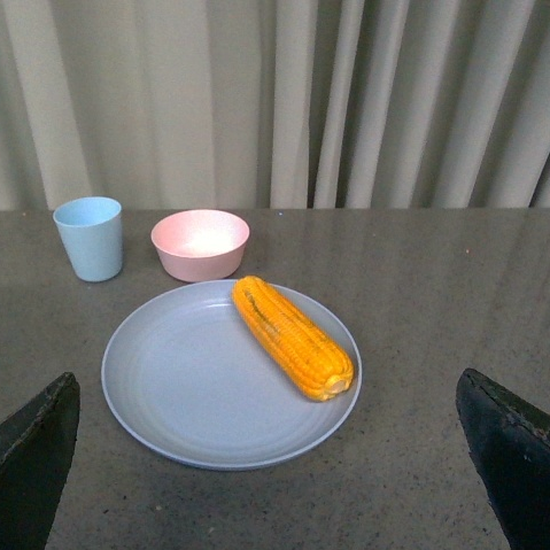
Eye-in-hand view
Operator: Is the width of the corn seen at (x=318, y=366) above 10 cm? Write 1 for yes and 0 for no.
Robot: 0
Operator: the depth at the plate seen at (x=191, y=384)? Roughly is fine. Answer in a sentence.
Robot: Measured from the camera, the plate seen at (x=191, y=384) is 41 cm away.
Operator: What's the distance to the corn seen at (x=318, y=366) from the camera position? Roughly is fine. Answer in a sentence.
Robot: The distance between the lens and the corn seen at (x=318, y=366) is 37 cm.
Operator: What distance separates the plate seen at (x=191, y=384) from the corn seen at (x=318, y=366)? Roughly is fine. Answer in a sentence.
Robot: The estimated distance from the corn seen at (x=318, y=366) to the plate seen at (x=191, y=384) is 11 cm.
